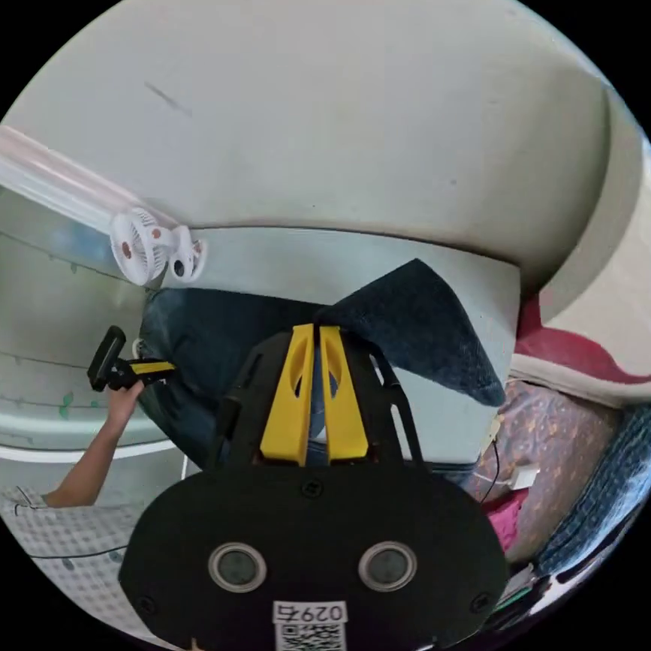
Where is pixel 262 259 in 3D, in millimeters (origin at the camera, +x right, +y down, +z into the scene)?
(-149, -157, 470)

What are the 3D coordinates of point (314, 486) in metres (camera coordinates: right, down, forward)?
(-0.002, 0.042, 0.046)

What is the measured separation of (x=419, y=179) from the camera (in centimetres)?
22.5

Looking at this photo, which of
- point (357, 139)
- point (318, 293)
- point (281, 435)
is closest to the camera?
point (281, 435)

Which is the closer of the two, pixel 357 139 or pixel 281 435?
pixel 281 435

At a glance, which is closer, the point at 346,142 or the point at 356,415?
the point at 356,415

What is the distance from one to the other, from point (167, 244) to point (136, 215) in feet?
0.353

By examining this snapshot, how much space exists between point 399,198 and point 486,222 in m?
0.143

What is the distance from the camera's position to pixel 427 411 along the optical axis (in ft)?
1.005

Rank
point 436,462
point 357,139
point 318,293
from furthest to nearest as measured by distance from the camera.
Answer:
point 318,293 → point 436,462 → point 357,139

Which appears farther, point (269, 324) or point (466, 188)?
point (269, 324)

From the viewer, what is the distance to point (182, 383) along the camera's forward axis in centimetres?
47.1

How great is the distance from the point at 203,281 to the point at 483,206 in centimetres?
65.7

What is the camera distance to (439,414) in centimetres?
29.9

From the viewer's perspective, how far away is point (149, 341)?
0.579 meters

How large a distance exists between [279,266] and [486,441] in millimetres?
529

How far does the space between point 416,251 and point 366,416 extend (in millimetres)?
358

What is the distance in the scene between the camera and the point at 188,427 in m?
0.434

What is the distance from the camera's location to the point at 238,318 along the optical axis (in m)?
0.458

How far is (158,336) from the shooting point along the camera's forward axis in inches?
21.93

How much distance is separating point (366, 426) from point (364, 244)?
0.378 metres

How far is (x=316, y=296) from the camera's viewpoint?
411 millimetres

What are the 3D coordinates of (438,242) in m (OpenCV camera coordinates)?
(0.215, -0.156, 0.351)
